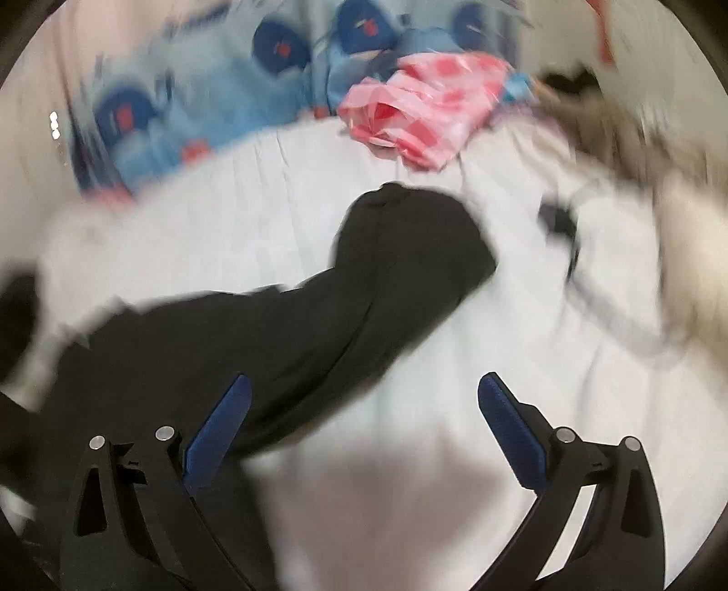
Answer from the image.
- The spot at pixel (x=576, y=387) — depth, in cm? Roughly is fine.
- 23 centimetres
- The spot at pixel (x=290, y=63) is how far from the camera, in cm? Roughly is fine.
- 58 centimetres
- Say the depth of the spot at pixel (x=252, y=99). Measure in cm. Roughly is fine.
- 62 centimetres
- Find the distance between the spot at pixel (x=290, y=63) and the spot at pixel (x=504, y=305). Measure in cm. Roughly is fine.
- 83 centimetres
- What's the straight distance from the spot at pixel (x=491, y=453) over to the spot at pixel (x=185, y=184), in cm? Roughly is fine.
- 71 centimetres
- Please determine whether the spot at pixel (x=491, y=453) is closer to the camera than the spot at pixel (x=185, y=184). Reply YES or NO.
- YES
